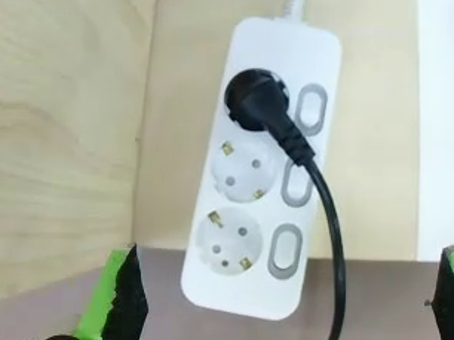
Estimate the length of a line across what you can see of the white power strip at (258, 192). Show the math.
True size ≈ 17.4 cm
Edge pixels: (236, 312), (292, 21)
Size in pixels = √((292 − 236)² + (312 − 21)²) = 296 px
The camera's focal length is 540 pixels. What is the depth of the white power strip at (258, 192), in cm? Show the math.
Depth = focal length × true size ÷ size in pixels = 540 × 17.4 ÷ 296 = 31.7 cm
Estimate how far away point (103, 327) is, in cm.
10.4
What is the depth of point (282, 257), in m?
0.299
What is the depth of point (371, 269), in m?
0.388
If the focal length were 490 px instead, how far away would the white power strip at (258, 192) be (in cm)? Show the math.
Depth = focal length × true size ÷ size in pixels = 490 × 17.4 ÷ 296 = 28.8 cm
